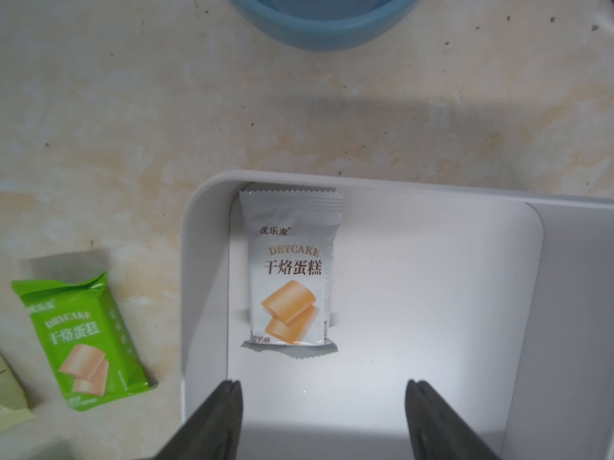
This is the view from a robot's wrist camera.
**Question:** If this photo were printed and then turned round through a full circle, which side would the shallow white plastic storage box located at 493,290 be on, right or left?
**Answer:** Right

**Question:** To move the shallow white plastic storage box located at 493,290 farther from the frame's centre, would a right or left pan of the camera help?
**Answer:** Left

